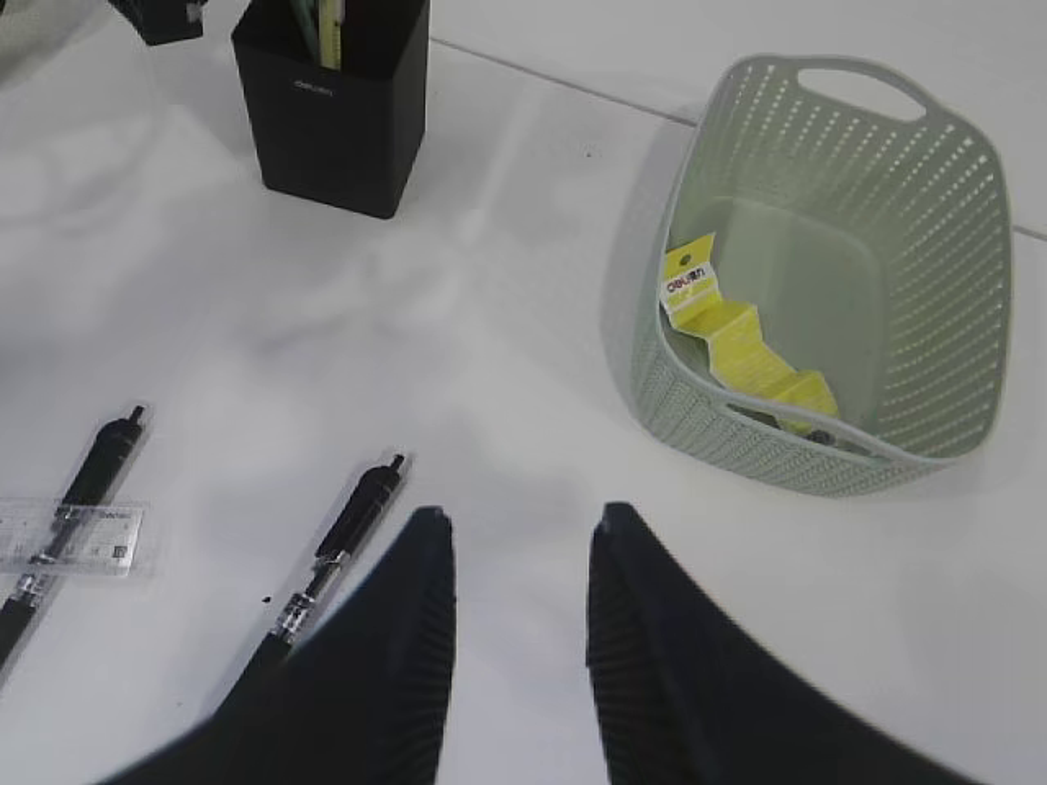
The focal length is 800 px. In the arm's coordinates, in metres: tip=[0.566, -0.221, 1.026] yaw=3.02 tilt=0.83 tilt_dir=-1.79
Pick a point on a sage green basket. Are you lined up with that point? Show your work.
Sage green basket: pixel (859, 221)
Spot straight below the gripper: (446, 640)
Error right in the image ≈ 0.236 m
Error up in the image ≈ 0.233 m
Image right, in the arm's axes = (cos(yaw), sin(yaw)) = (cos(3.02), sin(3.02)) = (-0.993, 0.121)
Image up, in the arm's axes = (-sin(yaw), cos(yaw)) = (-0.121, -0.993)
Move = error right × image right + error up × image up = 0.236 × (-0.993, 0.121) + 0.233 × (-0.121, -0.993) = (-0.263, -0.203) m
Target = tip + move = (0.566, -0.221) + (-0.263, -0.203) = (0.303, -0.424) m
Distance to move = √((-0.263)² + (-0.203)²) = 0.332 m
Lined up (within 0.02 m)? 0.332 ≥ 0.02, so no
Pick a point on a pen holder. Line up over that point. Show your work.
Pen holder: pixel (339, 134)
Spot straight below the gripper: (446, 640)
Error right in the image ≈ -0.060 m
Error up in the image ≈ 0.232 m
Image right, in the arm's axes = (cos(yaw), sin(yaw)) = (cos(3.02), sin(3.02)) = (-0.993, 0.121)
Image up, in the arm's axes = (-sin(yaw), cos(yaw)) = (-0.121, -0.993)
Move = error right × image right + error up × image up = -0.060 × (-0.993, 0.121) + 0.232 × (-0.121, -0.993) = (0.032, -0.238) m
Target = tip + move = (0.566, -0.221) + (0.032, -0.238) = (0.598, -0.459) m
Distance to move = √(0.032² + (-0.238)²) = 0.240 m
Already lined up (within 0.02 m)? 0.240 ≥ 0.02, so no
